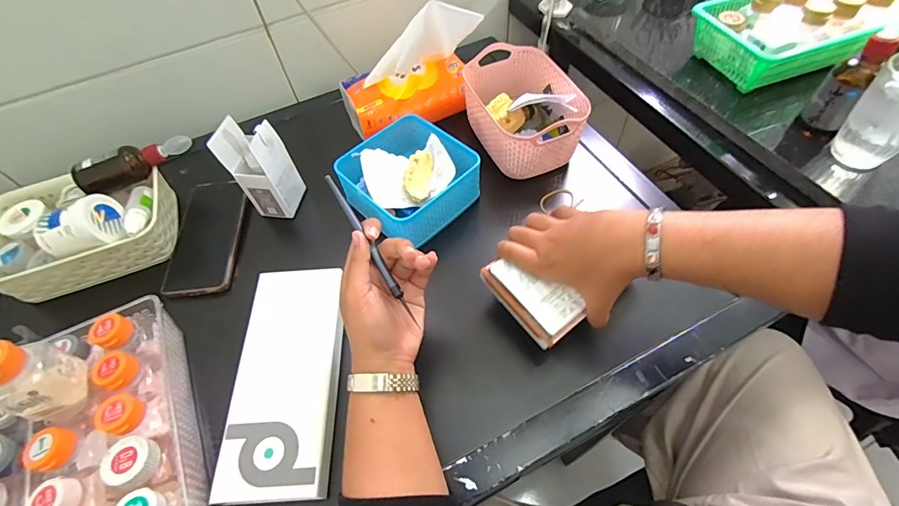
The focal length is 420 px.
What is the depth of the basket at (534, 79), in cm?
54.6
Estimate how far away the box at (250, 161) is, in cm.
49.8
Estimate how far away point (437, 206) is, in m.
0.47
